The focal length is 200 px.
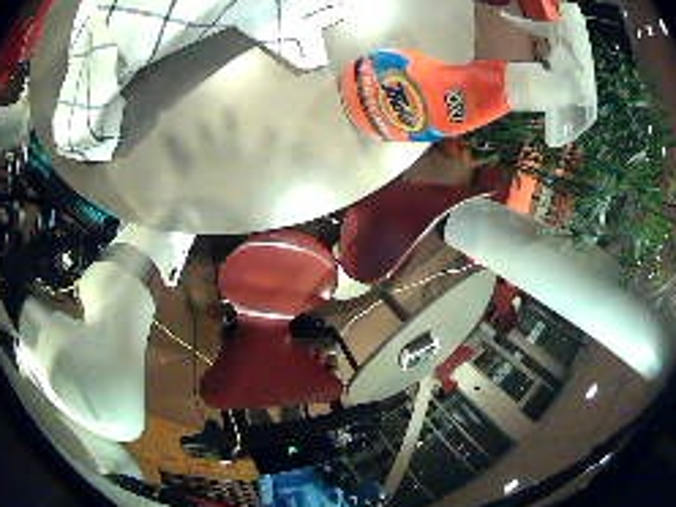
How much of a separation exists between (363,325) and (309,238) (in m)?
1.62

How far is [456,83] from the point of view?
10.4 centimetres

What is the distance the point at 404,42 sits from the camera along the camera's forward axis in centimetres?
21.0

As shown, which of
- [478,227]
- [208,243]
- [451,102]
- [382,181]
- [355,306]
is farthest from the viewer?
[355,306]

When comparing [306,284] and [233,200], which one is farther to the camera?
[306,284]

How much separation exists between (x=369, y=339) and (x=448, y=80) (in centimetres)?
254.1

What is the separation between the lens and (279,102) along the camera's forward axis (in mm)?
210

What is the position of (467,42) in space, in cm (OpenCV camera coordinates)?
(29.5, -43.9, 23.7)

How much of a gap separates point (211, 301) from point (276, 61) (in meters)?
1.38

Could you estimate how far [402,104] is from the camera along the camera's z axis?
0.520 feet

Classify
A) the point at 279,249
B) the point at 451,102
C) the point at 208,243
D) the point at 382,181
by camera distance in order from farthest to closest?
the point at 208,243
the point at 279,249
the point at 382,181
the point at 451,102

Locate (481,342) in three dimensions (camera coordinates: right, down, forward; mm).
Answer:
(3537, 2453, 4487)

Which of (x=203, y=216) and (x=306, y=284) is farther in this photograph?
(x=306, y=284)

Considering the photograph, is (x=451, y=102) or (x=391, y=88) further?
(x=391, y=88)

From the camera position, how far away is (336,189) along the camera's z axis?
307mm

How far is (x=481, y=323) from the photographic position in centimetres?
457.9

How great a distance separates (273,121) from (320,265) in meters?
0.66

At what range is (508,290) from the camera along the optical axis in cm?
242.3

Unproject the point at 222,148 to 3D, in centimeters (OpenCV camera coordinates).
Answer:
(-15.0, -12.5, 21.5)

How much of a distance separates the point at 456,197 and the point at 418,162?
1.01m

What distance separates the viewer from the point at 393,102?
16.4 cm

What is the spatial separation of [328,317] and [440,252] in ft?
4.26

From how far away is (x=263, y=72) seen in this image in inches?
7.11
